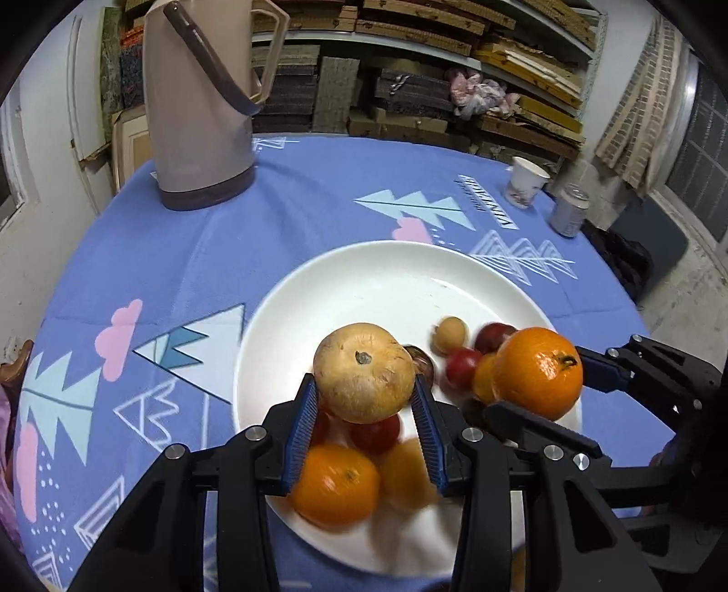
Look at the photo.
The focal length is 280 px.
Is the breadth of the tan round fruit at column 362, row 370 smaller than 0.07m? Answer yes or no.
yes
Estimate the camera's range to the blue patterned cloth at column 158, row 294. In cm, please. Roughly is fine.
about 22cm
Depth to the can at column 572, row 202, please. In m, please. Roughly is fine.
about 0.36m
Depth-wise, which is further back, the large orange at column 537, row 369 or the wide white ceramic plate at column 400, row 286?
the wide white ceramic plate
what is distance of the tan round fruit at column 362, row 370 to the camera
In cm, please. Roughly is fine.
about 10cm
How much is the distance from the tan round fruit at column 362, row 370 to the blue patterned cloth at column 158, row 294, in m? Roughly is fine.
about 0.23m
